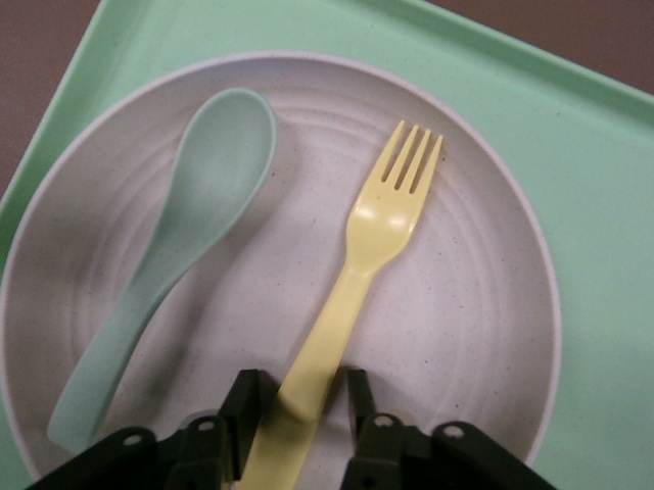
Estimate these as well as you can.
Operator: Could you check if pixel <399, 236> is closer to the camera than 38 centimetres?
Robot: yes
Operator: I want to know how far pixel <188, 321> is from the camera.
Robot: 16.1 centimetres
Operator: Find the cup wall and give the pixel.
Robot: This photo doesn't show any cup wall.
